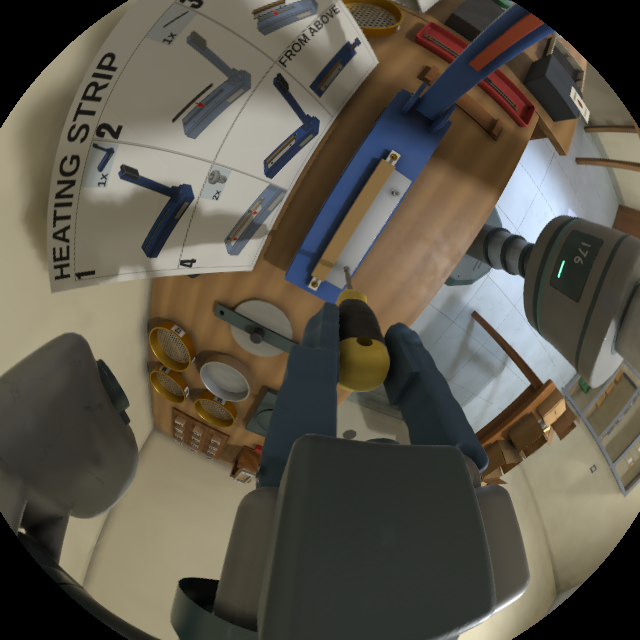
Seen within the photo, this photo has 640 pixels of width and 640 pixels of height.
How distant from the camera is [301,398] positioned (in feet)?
0.226

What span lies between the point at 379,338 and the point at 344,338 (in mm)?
20

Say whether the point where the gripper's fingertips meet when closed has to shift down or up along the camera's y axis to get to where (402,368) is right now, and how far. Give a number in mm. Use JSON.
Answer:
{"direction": "down", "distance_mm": 22}

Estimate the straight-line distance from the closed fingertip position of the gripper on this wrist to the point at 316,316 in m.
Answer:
0.020

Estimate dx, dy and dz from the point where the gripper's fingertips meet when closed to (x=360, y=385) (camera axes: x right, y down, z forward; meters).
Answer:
(0.012, 0.031, -0.036)

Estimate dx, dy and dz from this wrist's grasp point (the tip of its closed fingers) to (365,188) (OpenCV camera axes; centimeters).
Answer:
(4.5, -15.9, 8.0)

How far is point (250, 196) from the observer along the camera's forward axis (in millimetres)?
248

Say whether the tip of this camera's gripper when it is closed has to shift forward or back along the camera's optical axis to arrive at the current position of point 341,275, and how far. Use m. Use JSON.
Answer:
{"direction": "forward", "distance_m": 0.147}

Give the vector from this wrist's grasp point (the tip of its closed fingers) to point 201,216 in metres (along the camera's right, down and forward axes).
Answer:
(-0.145, -0.123, 0.064)

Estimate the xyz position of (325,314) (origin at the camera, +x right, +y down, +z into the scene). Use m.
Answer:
(0.003, -0.003, 0.126)

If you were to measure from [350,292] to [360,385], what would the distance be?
92mm

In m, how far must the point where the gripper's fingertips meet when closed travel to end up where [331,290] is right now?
0.166

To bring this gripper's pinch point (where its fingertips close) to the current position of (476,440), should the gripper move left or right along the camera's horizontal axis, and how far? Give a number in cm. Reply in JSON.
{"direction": "right", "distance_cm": 5.4}

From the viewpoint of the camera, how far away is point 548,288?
0.292 metres

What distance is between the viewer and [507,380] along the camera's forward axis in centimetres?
149.8

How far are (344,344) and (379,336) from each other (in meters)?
0.024

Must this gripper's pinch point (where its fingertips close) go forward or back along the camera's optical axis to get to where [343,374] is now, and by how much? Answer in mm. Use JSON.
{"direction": "back", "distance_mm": 37}

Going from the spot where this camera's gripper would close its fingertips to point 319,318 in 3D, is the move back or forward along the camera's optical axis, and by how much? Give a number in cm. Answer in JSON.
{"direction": "back", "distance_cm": 2.3}

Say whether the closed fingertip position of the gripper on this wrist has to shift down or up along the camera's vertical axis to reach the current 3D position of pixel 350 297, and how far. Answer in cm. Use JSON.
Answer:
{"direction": "up", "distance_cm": 2.2}

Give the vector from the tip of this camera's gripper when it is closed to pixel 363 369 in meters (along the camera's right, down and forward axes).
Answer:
(0.013, 0.021, -0.042)
